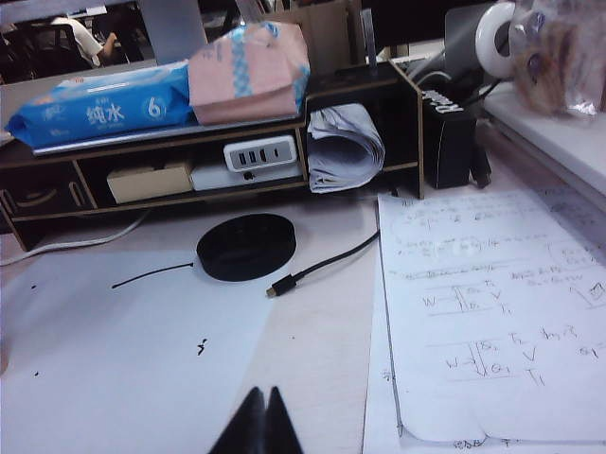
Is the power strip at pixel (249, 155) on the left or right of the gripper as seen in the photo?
Left.
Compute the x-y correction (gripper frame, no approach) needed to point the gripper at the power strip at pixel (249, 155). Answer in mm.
It's 62 millimeters left and 95 millimeters down in the gripper's frame.
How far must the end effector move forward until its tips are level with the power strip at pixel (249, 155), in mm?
The power strip at pixel (249, 155): 368 millimeters.
